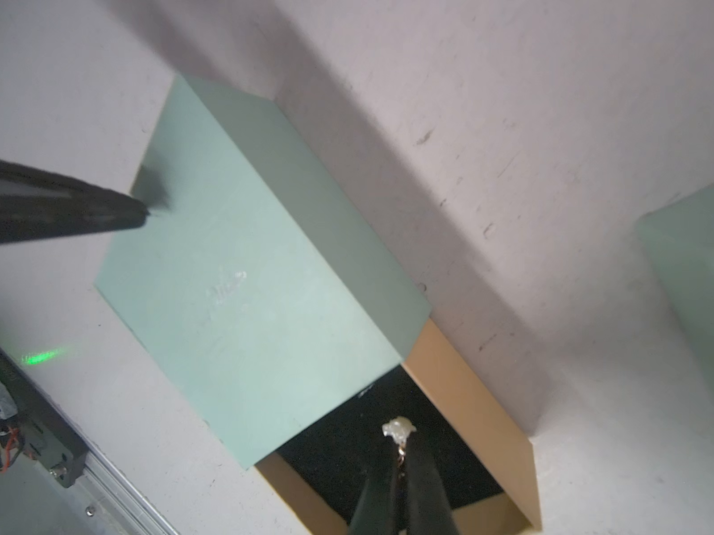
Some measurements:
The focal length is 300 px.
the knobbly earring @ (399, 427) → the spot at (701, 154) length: 10.8 centimetres
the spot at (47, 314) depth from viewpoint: 21.6 centimetres
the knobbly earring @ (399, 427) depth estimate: 10.1 centimetres
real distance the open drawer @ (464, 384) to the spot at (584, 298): 4.3 centimetres
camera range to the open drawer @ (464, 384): 9.6 centimetres
